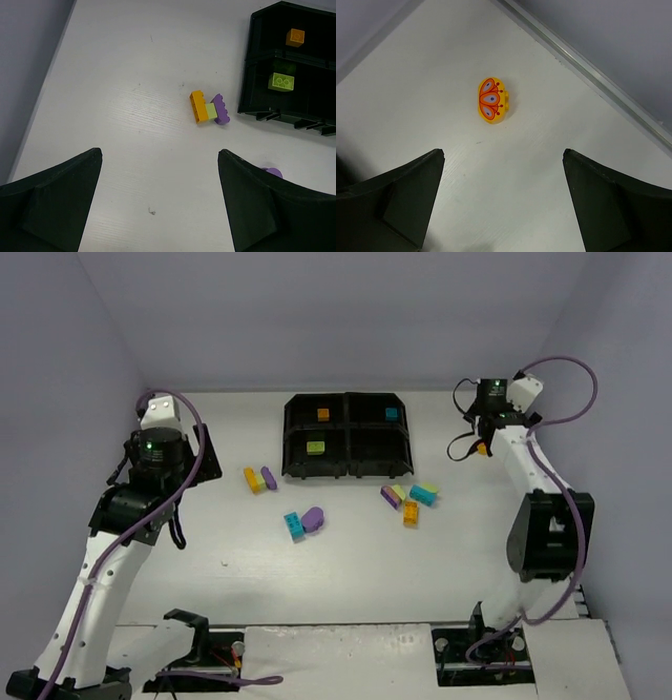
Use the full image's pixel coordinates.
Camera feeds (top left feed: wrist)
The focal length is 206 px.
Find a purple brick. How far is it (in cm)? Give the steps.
Position in the image: (221, 109)
Edges: (214, 96), (224, 124)
Size in pixels = √((224 − 214)² + (124 − 96)²) = 30 px
Real size ≈ 5.9 cm
Distance = focal length × real size ÷ size in pixels = 206 × 5.9 ÷ 30 = 40.5 cm
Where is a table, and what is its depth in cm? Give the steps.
Position in the image: (121, 105)
Edges: (32, 125), (293, 125)
Size in pixels = 293 − 32 = 261 px
Real size ≈ 56.0 cm
Distance = focal length × real size ÷ size in pixels = 206 × 56.0 ÷ 261 = 44.2 cm
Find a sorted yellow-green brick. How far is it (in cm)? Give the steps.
Position in the image: (281, 81)
Edges: (268, 80), (293, 84)
Size in pixels = √((293 − 268)² + (84 − 80)²) = 25 px
Real size ≈ 5.4 cm
Distance = focal length × real size ÷ size in pixels = 206 × 5.4 ÷ 25 = 44.5 cm
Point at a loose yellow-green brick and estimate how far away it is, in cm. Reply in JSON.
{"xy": [211, 111], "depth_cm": 41.6}
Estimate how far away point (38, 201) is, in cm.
7.7
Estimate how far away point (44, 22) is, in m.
0.440
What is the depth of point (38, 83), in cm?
45.3
